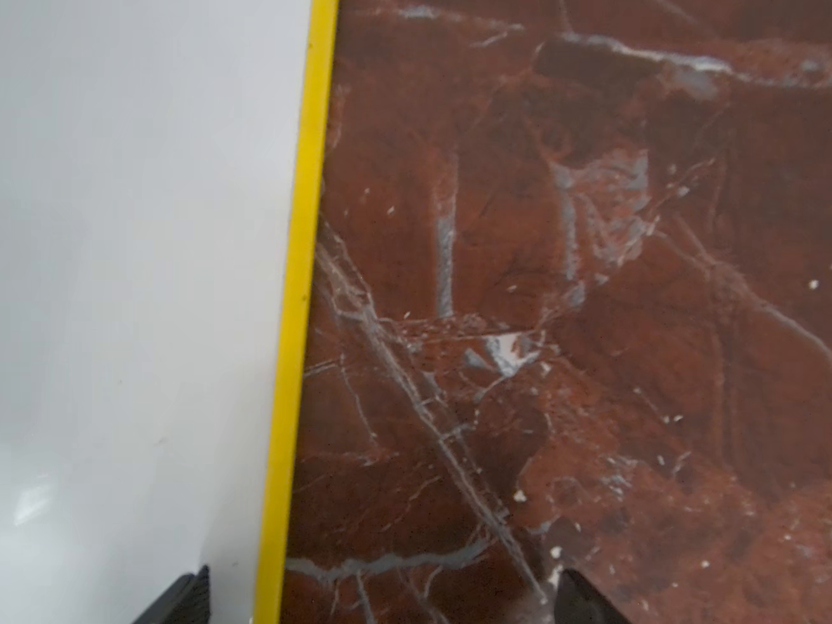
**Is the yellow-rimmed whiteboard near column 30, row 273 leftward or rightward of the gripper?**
Confirmed: left.

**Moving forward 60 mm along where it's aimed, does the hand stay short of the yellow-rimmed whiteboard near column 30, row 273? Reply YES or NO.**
NO.

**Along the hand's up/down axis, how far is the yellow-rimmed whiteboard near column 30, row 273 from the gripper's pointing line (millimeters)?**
Around 59 mm up, I think.

